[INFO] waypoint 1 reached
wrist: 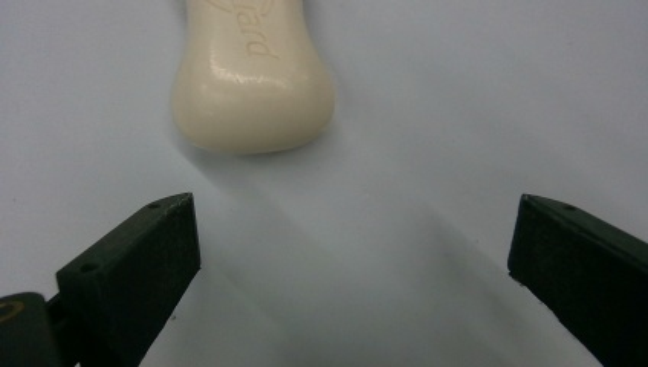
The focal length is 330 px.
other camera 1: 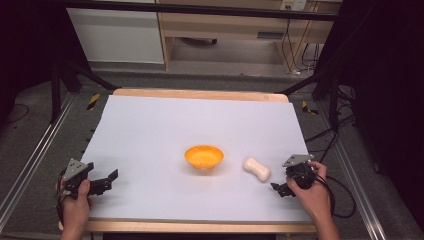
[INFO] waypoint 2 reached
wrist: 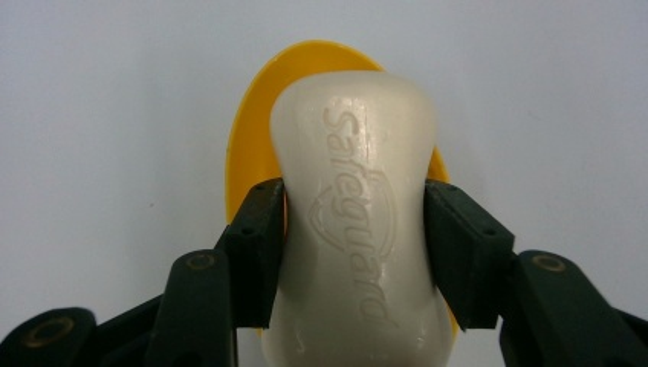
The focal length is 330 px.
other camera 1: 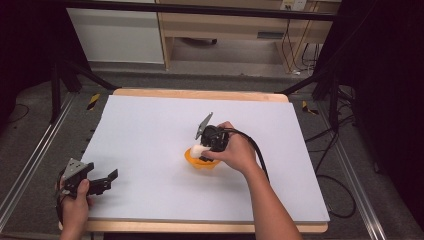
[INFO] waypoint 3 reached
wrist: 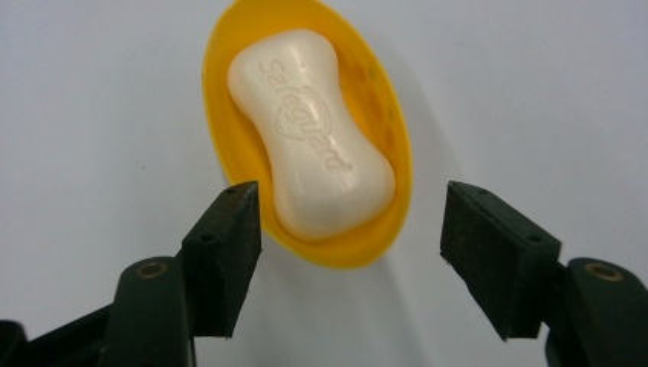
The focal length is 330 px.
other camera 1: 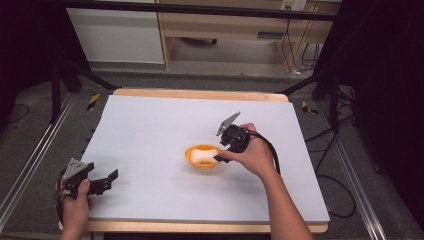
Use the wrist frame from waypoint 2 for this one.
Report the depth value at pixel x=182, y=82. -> 17.0 centimetres
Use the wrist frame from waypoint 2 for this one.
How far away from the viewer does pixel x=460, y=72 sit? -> 17.9 centimetres
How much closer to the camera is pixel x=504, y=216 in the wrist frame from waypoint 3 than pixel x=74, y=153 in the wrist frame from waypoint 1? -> 3.5 centimetres
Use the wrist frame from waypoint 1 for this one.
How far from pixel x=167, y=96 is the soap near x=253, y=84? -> 4.6 centimetres
